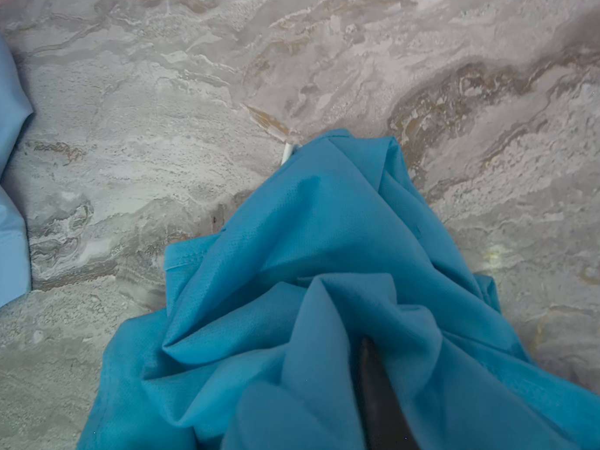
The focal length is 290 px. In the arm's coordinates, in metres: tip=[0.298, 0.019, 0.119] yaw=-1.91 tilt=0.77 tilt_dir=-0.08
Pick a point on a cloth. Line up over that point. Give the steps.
Cloth: pixel (227, 343)
Where the gripper would land: (337, 354)
Offset right in the picture ≈ -0.064 m
Offset up in the picture ≈ -0.007 m (measured in the arm's xy plane; from this camera angle, the point appears above the landing spot)
Picture right, in the arm's axes = (cos(yaw), sin(yaw)) = (cos(-1.91), sin(-1.91)) = (-0.333, -0.943)
Picture up, in the arm's axes = (-sin(yaw), cos(yaw)) = (0.943, -0.333)
Move = offset right * picture right + offset up * picture up = -0.064 * (-0.333, -0.943) + (-0.007) * (0.943, -0.333) = (0.015, 0.063) m
New position = tip + move = (0.298, 0.019) + (0.015, 0.063) = (0.313, 0.082) m
Distance to move = sqrt(0.015^2 + 0.063^2) = 0.065 m
Lined up before the move (within 0.02 m)? 0.065 >= 0.02, so no
